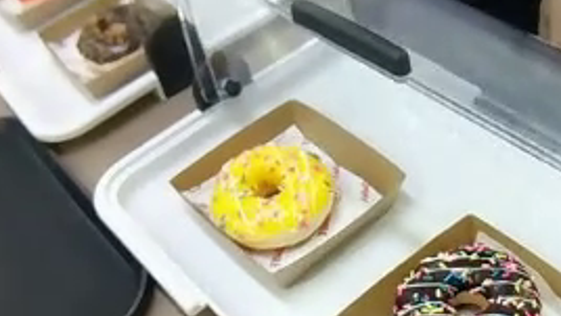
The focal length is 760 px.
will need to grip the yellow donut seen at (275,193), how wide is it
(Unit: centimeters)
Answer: 8.9 cm
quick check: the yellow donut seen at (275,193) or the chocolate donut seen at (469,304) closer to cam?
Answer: the chocolate donut
